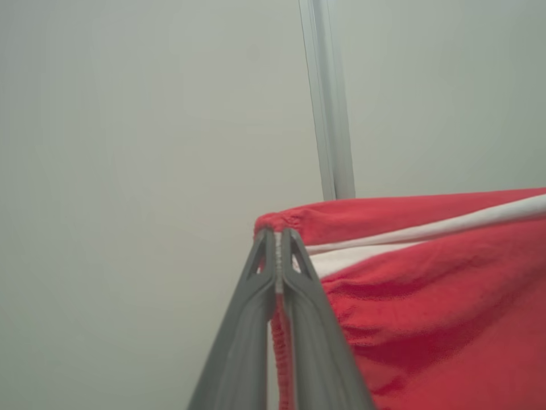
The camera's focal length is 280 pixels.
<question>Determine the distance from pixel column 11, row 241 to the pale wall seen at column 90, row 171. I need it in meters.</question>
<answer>0.113</answer>
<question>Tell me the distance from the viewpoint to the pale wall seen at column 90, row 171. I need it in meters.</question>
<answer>0.343</answer>
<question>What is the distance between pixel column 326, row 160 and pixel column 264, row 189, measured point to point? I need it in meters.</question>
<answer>0.139</answer>
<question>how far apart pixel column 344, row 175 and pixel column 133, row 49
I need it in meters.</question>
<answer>0.380</answer>
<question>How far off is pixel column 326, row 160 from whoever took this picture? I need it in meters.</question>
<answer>0.511</answer>
